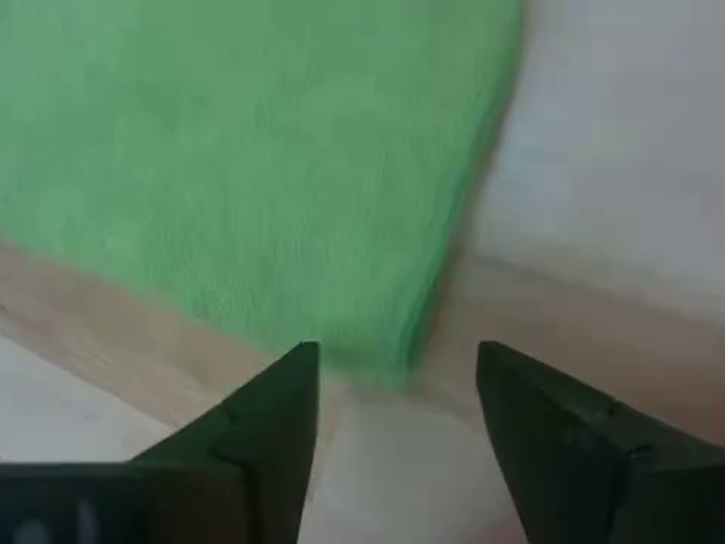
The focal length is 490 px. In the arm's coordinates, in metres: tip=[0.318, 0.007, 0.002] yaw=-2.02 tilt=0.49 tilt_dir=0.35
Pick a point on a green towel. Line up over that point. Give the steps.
Green towel: at (221, 148)
Going straight down, the gripper lands at: (416, 345)
Gap right in the picture ~ -0.060 m
Gap up in the picture ~ 0.055 m
Picture right, in the arm's axes = (cos(yaw), sin(yaw)) = (cos(-2.02), sin(-2.02)) = (-0.434, -0.901)
Picture up, in the arm's axes = (-sin(yaw), cos(yaw)) = (0.901, -0.434)
Move = gap right * picture right + gap up * picture up = -0.060 * (-0.434, -0.901) + 0.055 * (0.901, -0.434) = (0.076, 0.030) m
New position = tip + move = (0.318, 0.007) + (0.076, 0.030) = (0.394, 0.037) m
Distance to move = sqrt(0.076**2 + 0.030**2) = 0.082 m
Lined up before moving (within 0.02 m)? 0.082 >= 0.02, so no
